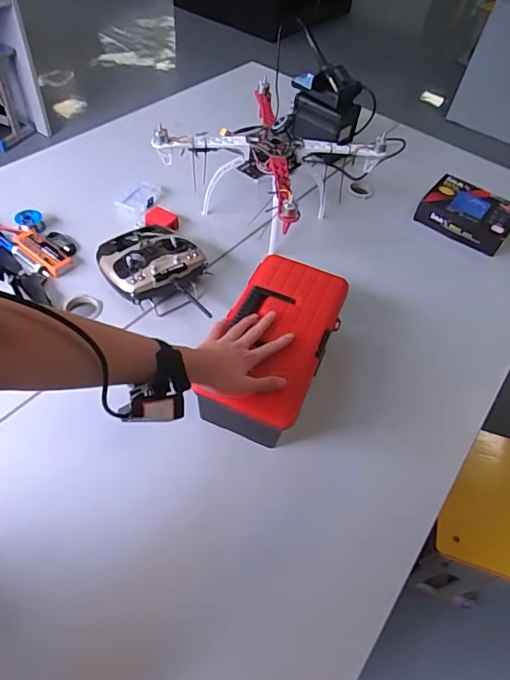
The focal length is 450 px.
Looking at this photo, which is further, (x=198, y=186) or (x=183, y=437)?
(x=198, y=186)

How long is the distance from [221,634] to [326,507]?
0.214m

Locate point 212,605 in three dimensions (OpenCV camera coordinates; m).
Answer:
(-0.056, 0.347, 0.593)

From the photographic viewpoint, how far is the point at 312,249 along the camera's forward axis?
1022mm

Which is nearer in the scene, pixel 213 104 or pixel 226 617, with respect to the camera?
pixel 226 617

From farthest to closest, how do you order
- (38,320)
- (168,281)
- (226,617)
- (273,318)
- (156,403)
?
(168,281), (273,318), (226,617), (156,403), (38,320)

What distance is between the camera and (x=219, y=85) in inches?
57.70

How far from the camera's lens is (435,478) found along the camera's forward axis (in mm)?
685

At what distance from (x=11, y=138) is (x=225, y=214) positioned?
1.846 meters

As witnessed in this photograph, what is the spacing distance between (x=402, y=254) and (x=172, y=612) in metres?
0.840

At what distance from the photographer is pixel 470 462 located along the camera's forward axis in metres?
1.081

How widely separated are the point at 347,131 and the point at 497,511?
38.43 inches

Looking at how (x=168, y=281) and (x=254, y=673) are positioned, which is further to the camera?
(x=168, y=281)

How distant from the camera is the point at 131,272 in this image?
0.814 metres

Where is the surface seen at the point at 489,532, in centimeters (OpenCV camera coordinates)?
(50.9, 41.8, 98.3)

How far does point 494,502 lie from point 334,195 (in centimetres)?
81.3

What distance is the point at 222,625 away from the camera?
1.892 feet

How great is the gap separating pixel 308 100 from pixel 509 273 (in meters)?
0.637

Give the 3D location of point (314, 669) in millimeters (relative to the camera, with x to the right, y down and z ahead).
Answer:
(71, 395, 542)

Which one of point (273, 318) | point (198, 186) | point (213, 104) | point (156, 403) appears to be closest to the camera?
point (156, 403)

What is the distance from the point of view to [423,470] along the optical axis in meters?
0.690

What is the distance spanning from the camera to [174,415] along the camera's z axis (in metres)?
0.526

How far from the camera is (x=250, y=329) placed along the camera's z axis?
0.675 meters
